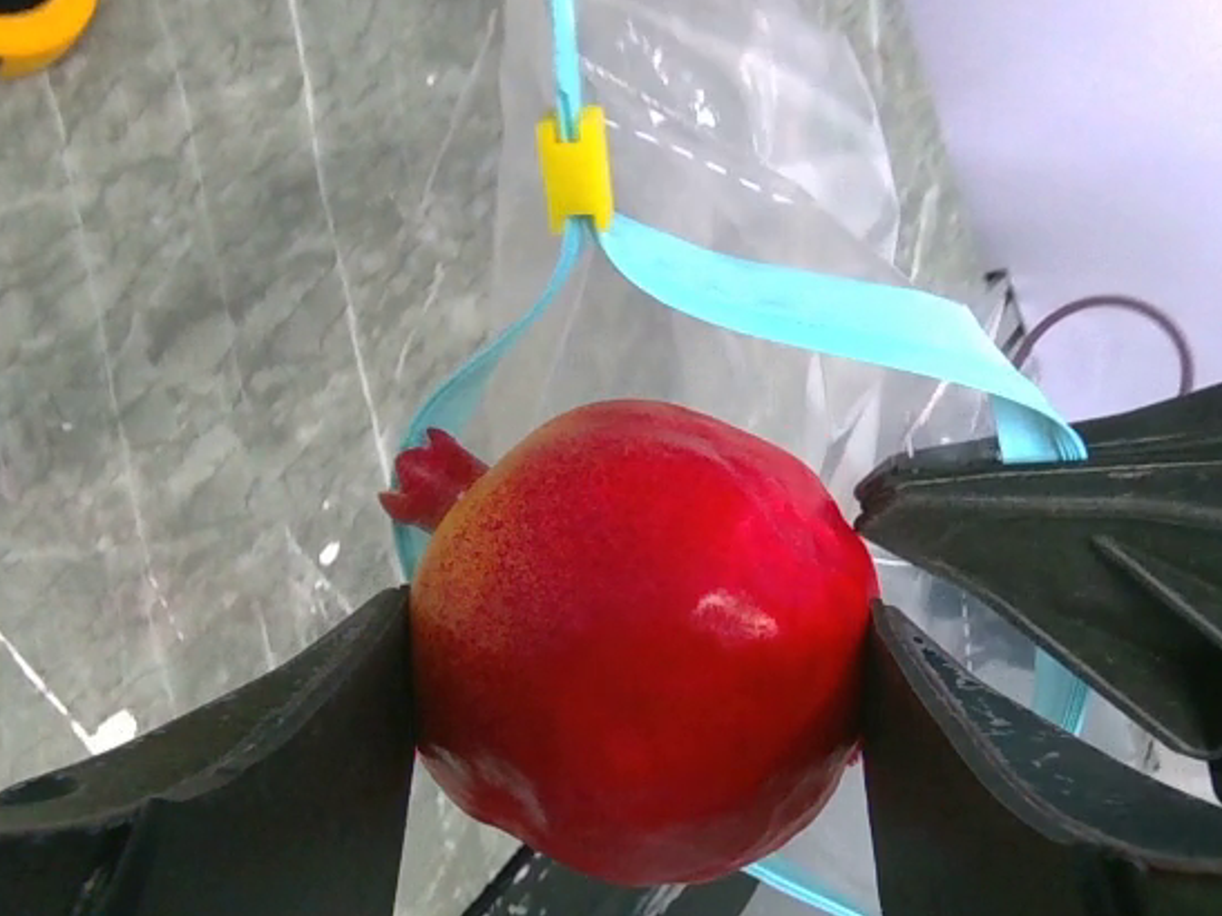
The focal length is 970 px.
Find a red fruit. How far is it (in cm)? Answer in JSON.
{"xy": [644, 588], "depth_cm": 11.9}
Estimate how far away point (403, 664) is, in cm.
12.2
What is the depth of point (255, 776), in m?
0.081
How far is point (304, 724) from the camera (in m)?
0.092
